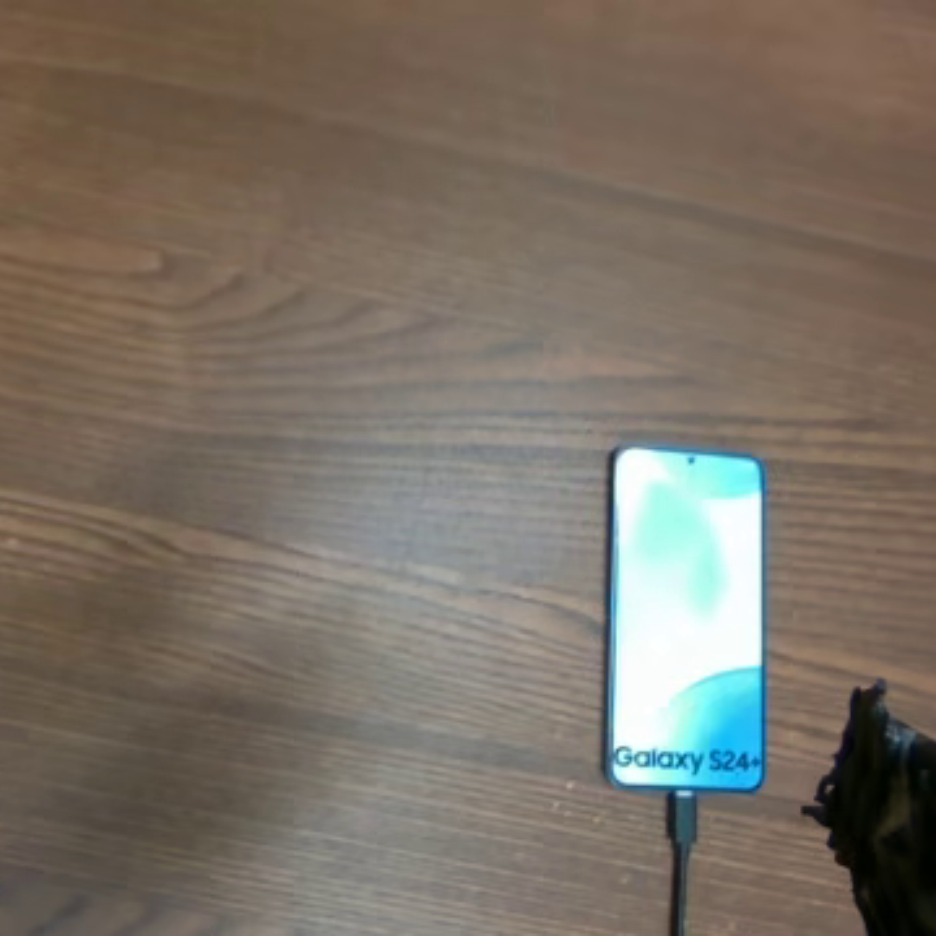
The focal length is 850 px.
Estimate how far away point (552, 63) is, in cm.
43.7
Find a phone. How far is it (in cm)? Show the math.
Pixel: (685, 531)
Endpoints: (686, 451), (686, 789)
Apparent span = 789 − 451 = 338 px
Real span ≈ 15.6 cm
Depth = focal length × real span ÷ apparent span = 850 × 15.6 ÷ 338 = 39.2 cm
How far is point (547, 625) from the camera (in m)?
0.394
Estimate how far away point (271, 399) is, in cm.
39.4
